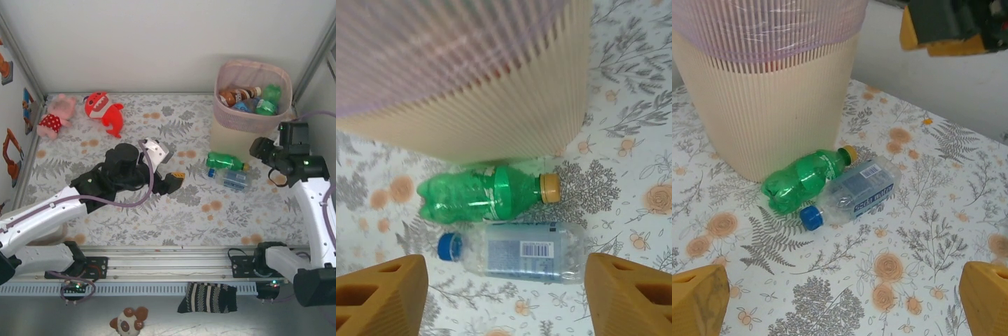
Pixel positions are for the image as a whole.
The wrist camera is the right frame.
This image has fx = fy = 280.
Question: The green bottle at pixel column 802, row 180: how long in metres? Answer in a sentence.
Answer: It measures roughly 0.148 meters.

Question: To pick up the green bottle at pixel column 802, row 180, how wide is it across in metres? Answer in a sentence.
Answer: I'd put it at 0.060 meters.

Question: How far off is the green bottle at pixel column 802, row 180 from whoever took this picture in metres? Tell me briefly.
Answer: Maybe 0.400 meters.

